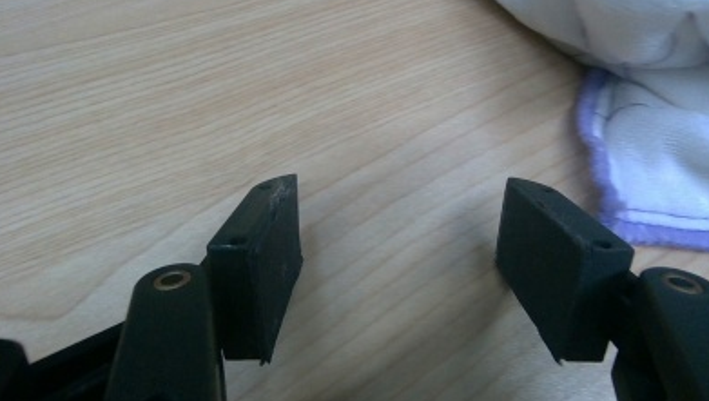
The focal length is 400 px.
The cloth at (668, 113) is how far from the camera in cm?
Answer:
Approx. 12.3 centimetres
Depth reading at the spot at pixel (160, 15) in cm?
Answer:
Approx. 15.2 centimetres
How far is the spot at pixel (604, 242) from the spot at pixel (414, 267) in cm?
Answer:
Approx. 4.9 centimetres
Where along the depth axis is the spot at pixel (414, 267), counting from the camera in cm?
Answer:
Approx. 10.6 centimetres
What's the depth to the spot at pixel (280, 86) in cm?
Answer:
Approx. 13.5 centimetres
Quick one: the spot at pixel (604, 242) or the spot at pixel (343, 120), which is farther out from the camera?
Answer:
The spot at pixel (343, 120)
